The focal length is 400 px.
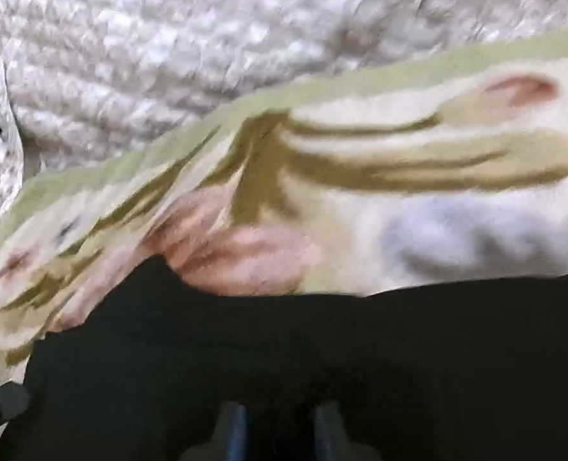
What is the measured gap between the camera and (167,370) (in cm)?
15.1

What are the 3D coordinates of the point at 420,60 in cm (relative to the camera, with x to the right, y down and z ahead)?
(12.2, -16.1, 32.3)

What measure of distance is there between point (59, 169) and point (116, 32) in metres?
0.21

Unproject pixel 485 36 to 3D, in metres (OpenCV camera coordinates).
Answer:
(0.195, -0.204, 0.322)

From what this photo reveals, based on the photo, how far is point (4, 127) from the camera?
46.3cm

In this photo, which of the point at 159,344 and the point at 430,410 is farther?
the point at 159,344

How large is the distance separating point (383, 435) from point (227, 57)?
0.39 m

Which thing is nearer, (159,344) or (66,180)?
(159,344)

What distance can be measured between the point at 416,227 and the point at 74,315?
238 millimetres

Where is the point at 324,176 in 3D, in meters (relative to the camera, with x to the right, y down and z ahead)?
(0.025, -0.034, 0.240)

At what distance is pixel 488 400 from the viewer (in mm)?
98

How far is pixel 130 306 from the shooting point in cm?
18.8

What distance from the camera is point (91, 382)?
16.1 cm

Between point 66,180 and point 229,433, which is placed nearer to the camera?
point 229,433

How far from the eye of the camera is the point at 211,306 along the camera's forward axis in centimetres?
17.0

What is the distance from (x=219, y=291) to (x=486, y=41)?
0.34m

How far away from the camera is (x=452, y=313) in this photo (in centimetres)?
12.5

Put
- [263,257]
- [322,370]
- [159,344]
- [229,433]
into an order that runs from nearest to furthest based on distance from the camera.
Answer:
[229,433]
[322,370]
[159,344]
[263,257]

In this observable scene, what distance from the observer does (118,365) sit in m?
0.16

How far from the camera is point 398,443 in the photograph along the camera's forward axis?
0.328ft

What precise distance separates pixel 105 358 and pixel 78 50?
0.42 metres

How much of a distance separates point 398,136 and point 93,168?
378 millimetres

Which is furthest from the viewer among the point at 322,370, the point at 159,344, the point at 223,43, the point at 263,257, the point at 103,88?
the point at 103,88
